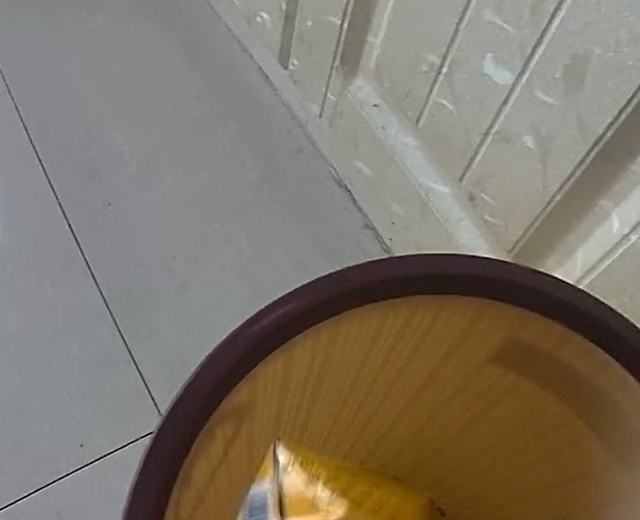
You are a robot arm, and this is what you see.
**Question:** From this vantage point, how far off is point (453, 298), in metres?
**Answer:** The depth is 0.26 metres.

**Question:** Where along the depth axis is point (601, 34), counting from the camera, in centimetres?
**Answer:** The camera is 26 centimetres from point (601, 34).

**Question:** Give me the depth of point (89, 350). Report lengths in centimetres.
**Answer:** I'd say 48 centimetres.

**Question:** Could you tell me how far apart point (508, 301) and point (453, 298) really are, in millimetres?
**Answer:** 23 millimetres or so.

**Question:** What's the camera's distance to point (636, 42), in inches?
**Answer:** 10 inches.

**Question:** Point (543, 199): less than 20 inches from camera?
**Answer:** yes

